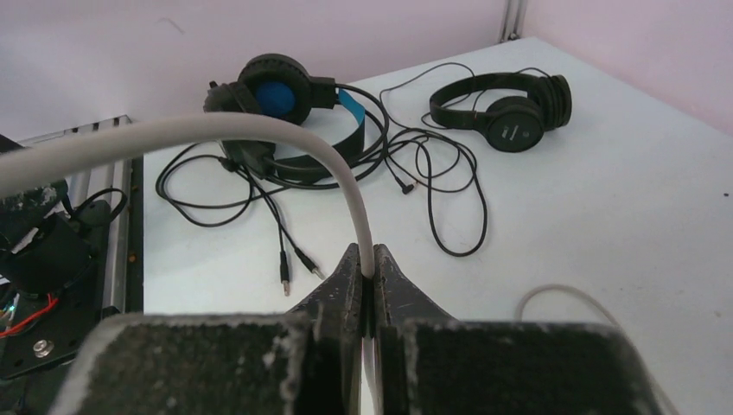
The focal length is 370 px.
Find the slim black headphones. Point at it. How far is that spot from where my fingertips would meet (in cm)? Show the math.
Where the fingertips would meet: pixel (367, 253), depth ≈ 14.9 cm
Slim black headphones: pixel (518, 118), depth ≈ 42.7 cm
Ahead = object depth − fingertip depth = 42.7 − 14.9 = 27.8 cm
Right of the fingertips ≈ 17.2 cm
Down from the fingertips ≈ -12.0 cm
Total distance = √(ahead² + right² + down²) = √(27.8² + 17.2² + (-12.0)²) = 34.8 cm
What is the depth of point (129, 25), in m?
0.513
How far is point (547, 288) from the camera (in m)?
0.333
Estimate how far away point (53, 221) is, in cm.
32.7
